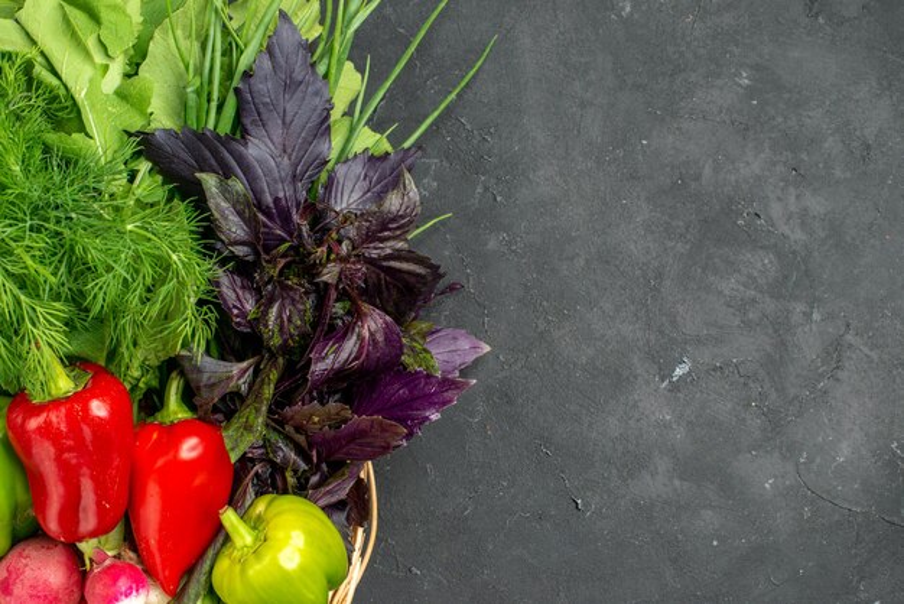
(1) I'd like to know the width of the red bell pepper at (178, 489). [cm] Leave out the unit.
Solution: 5.3
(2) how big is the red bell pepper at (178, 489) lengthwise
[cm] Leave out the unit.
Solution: 12.0
